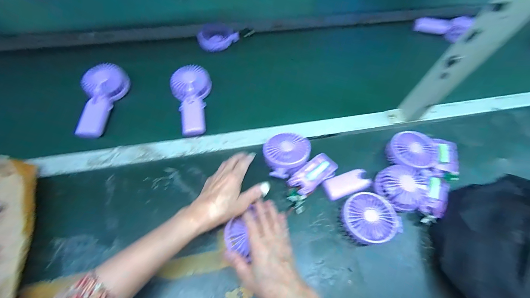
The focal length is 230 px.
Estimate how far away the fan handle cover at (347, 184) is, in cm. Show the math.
Edge pixels: (327, 196), (371, 179)
Actual size ≈ 9.4 cm
Size in pixels = √((371 − 327)² + (196 − 179)²) = 47 px
Depth = focal length × actual size / size in pixels = 230 × 9.4 / 47 = 46.0 cm
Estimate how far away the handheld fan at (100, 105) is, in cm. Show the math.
Edge pixels: (117, 65), (75, 134)
Actual size ≈ 18.2 cm
Size in pixels = √((117 − 75)² + (134 − 65)²) = 81 px
Depth = focal length × actual size / size in pixels = 230 × 18.2 / 81 = 51.7 cm
